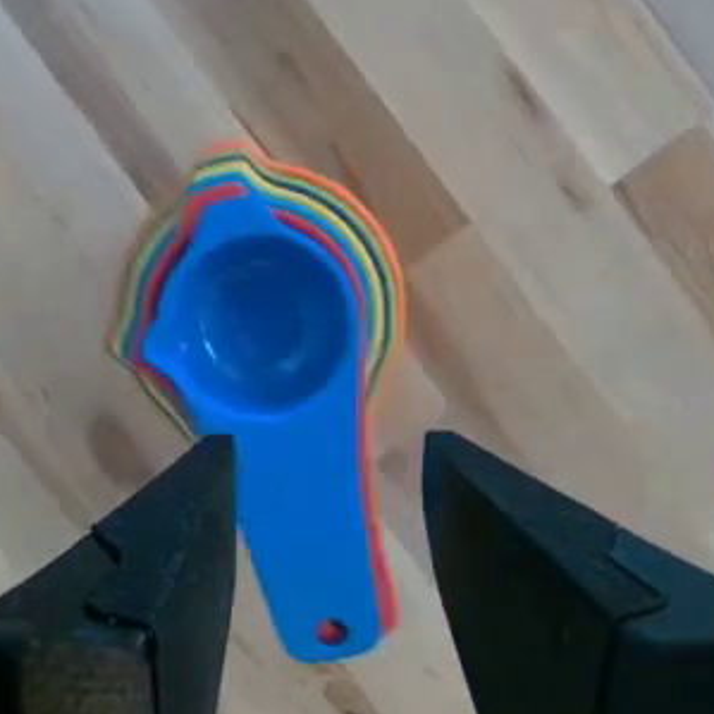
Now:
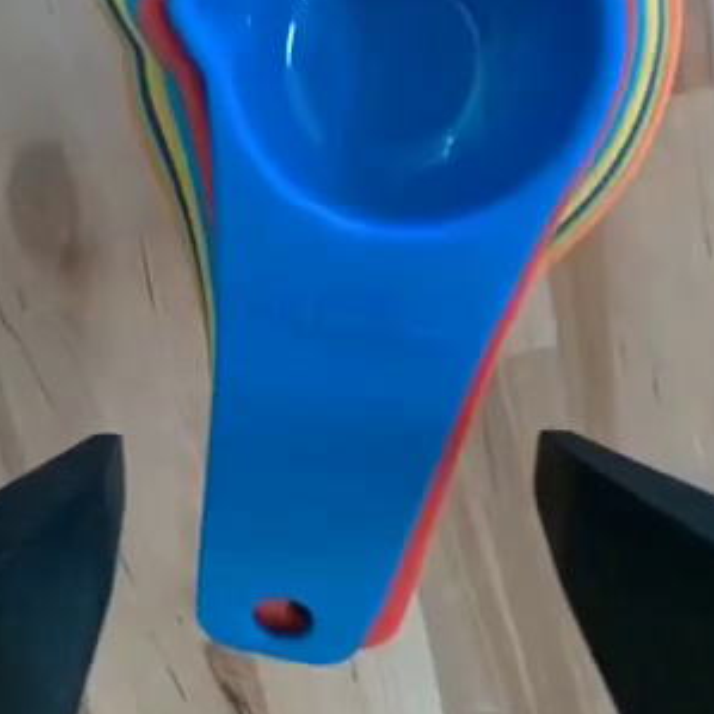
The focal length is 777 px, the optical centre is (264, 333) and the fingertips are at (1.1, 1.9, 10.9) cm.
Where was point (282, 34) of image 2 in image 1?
[202, 344]
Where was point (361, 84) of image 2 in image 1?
[246, 348]
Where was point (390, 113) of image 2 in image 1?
[264, 353]
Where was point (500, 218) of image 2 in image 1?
[333, 389]
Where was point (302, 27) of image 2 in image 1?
[210, 336]
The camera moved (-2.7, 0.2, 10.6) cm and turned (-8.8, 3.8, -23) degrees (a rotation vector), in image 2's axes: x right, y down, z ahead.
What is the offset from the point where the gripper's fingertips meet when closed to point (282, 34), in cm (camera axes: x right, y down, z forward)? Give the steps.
Same point in image 1: (202, 344)
Lens distortion: small
Without the rotation = (202, 344) rotated by (8.8, -3.8, 23) degrees = (175, 191)
Parallax in y = 191 - 34 = 157 px
Pixels from centre = 191 - 333 = -142 px
Depth = (focal length * move down - pixels from centre * move ahead) / parallax = (777 * 0.2 - (-142) * 10.6) / 157 = (155.4 - (-1505.2)) / 157 = 1660.6 / 157 = 10.6 cm
Right of the camera = (x - centre x) * depth / focal length = (282 - 264) * 10.6 / 777 = 0.2 cm
Down from the camera = (y - centre y) * depth / focal length = (34 - 333) * 10.6 / 777 = -4.1 cm
Offset = (right, down, depth) - fingertips = (0.2, -4.1, 10.6) - (1.1, 1.9, 10.9) = (-0.9, -6.0, -0.3) cm
Between the fingers? no
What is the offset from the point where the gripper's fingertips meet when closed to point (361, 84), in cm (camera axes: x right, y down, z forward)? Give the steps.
Same point in image 1: (246, 348)
Lens distortion: small
Without the rotation = (246, 348) rotated by (8.8, -3.8, 23) degrees = (215, 212)
Parallax in x = 215 - 361 = -146 px
Pixels from centre = 215 - 264 = -49 px
Depth = (focal length * move right - pixels from centre * move ahead) / parallax = (777 * (-2.7) - (-49) * 10.6) / (-146) = (-2097.9 - (-519.4)) / (-146) = -1578.5 / (-146) = 10.8 cm
Right of the camera = (x - centre x) * depth / focal length = (361 - 264) * 10.8 / 777 = 1.3 cm
Down from the camera = (y - centre y) * depth / focal length = (84 - 333) * 10.8 / 777 = -3.5 cm
Offset = (right, down, depth) - fingertips = (1.3, -3.5, 10.8) - (1.1, 1.9, 10.9) = (0.2, -5.4, -0.1) cm
Between the fingers? no
